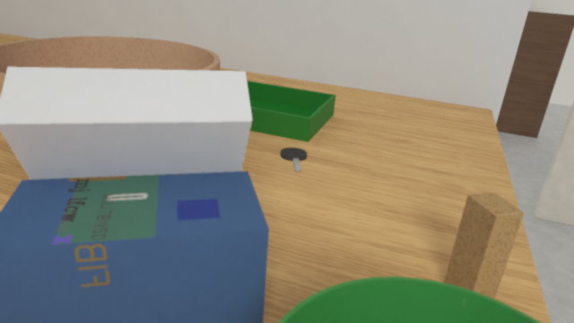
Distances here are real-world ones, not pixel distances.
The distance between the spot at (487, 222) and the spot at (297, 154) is 21.5 centimetres.
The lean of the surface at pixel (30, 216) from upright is 90 degrees.
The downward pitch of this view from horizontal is 24 degrees.
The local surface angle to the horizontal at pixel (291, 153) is 2 degrees.
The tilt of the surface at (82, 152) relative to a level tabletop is 56 degrees.
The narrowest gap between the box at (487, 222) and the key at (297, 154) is 16.2 centimetres.
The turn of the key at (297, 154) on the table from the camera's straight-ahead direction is 7 degrees.
